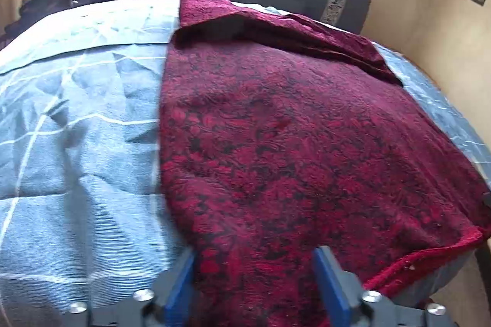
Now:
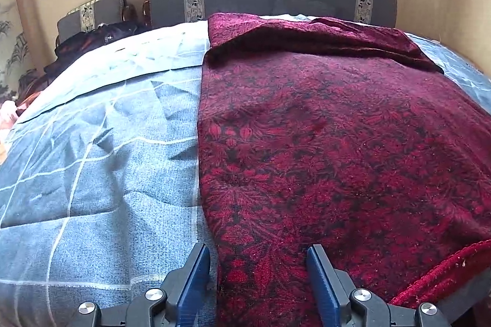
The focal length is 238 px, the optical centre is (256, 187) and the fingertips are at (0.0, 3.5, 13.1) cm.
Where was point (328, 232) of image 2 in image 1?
[290, 227]
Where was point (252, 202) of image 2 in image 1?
[217, 194]
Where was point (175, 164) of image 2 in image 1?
[132, 147]
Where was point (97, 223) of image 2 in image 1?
[47, 206]
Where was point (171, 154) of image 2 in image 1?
[129, 136]
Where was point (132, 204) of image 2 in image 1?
[90, 190]
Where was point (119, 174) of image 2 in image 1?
[73, 152]
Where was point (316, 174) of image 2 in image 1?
[278, 171]
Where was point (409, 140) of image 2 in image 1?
[366, 148]
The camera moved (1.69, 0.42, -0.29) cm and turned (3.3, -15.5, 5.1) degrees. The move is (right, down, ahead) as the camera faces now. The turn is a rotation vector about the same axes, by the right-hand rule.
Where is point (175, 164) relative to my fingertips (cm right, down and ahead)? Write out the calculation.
In image 1: (132, 147)
Lens distortion: too large to triangulate
Depth by eye ≈ 18.0 cm
Right of the camera ≈ -6.5 cm
Down from the camera ≈ -1.8 cm
From the fingertips = (right, down, depth) - fingertips = (-6.5, -1.8, 18.0) - (0.0, 3.5, 13.1) = (-6.5, -5.3, 4.9) cm
Would closing now pinch that exact spot? no
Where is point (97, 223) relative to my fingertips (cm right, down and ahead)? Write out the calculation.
In image 1: (47, 206)
Lens distortion: too large to triangulate
Depth by eye ≈ 14.5 cm
Right of the camera ≈ -11.8 cm
Down from the camera ≈ 2.7 cm
From the fingertips = (right, down, depth) - fingertips = (-11.8, 2.7, 14.5) - (0.0, 3.5, 13.1) = (-11.8, -0.8, 1.4) cm
Would closing now pinch that exact spot? no
